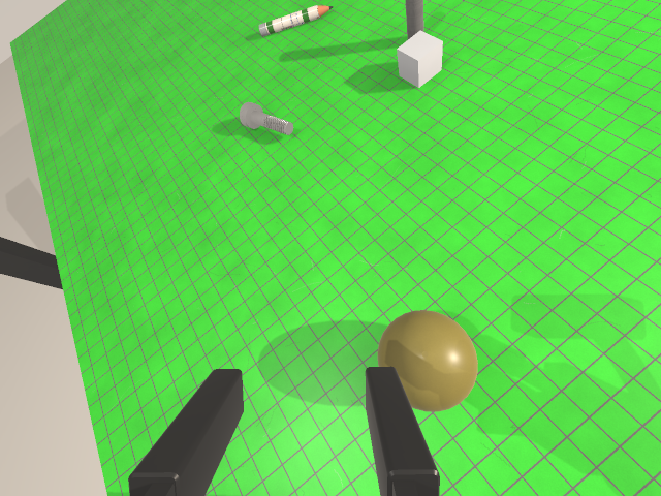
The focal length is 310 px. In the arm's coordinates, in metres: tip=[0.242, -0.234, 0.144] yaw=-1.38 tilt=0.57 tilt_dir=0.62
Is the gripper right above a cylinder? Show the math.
Cylinder: pixel (414, 17)
Going straight down, the gripper lands at: (379, 385)
Error right in the picture ≈ 0.077 m
Error up in the picture ≈ 0.393 m
Picture right, in the arm's axes = (cos(yaw), sin(yaw)) = (cos(-1.38), sin(-1.38)) = (0.190, -0.982)
Picture up, in the arm's axes = (-sin(yaw), cos(yaw)) = (0.982, 0.190)
Move = error right × picture right + error up × picture up = 0.077 × (0.190, -0.982) + 0.393 × (0.982, 0.190) = (0.401, -0.001) m
New position = tip + move = (0.242, -0.234) + (0.401, -0.001) = (0.643, -0.235) m
Distance to move = √(0.401² + (-0.001)²) = 0.401 m
Lined up (within 0.02 m)? 0.401 ≥ 0.02, so no
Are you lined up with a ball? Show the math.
Ball: pixel (430, 359)
Going straight down, the gripper lands at: (379, 385)
Error right in the picture ≈ 0.041 m
Error up in the picture ≈ 0.015 m
Picture right, in the arm's axes = (cos(yaw), sin(yaw)) = (cos(-1.38), sin(-1.38)) = (0.190, -0.982)
Picture up, in the arm's axes = (-sin(yaw), cos(yaw)) = (0.982, 0.190)
Move = error right × picture right + error up × picture up = 0.041 × (0.190, -0.982) + 0.015 × (0.982, 0.190) = (0.023, -0.037) m
New position = tip + move = (0.242, -0.234) + (0.023, -0.037) = (0.265, -0.271) m
Distance to move = √(0.023² + (-0.037)²) = 0.044 m
Lined up (within 0.02 m)? 0.044 ≥ 0.02, so no
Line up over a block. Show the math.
Block: pixel (419, 58)
Going straight down, the gripper lands at: (379, 385)
Error right in the picture ≈ 0.074 m
Error up in the picture ≈ 0.320 m
Picture right, in the arm's axes = (cos(yaw), sin(yaw)) = (cos(-1.38), sin(-1.38)) = (0.190, -0.982)
Picture up, in the arm's axes = (-sin(yaw), cos(yaw)) = (0.982, 0.190)
Move = error right × picture right + error up × picture up = 0.074 × (0.190, -0.982) + 0.320 × (0.982, 0.190) = (0.328, -0.012) m
New position = tip + move = (0.242, -0.234) + (0.328, -0.012) = (0.570, -0.246) m
Distance to move = √(0.328² + (-0.012)²) = 0.328 m
Lined up already (within 0.02 m)? 0.328 ≥ 0.02, so no
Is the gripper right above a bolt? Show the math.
Bolt: pixel (255, 118)
Going straight down, the gripper lands at: (379, 385)
Error right in the picture ≈ -0.129 m
Error up in the picture ≈ 0.310 m
Picture right, in the arm's axes = (cos(yaw), sin(yaw)) = (cos(-1.38), sin(-1.38)) = (0.190, -0.982)
Picture up, in the arm's axes = (-sin(yaw), cos(yaw)) = (0.982, 0.190)
Move = error right × picture right + error up × picture up = -0.129 × (0.190, -0.982) + 0.310 × (0.982, 0.190) = (0.280, 0.186) m
New position = tip + move = (0.242, -0.234) + (0.280, 0.186) = (0.522, -0.048) m
Distance to move = √(0.280² + 0.186²) = 0.336 m
Lined up (within 0.02 m)? 0.336 ≥ 0.02, so no
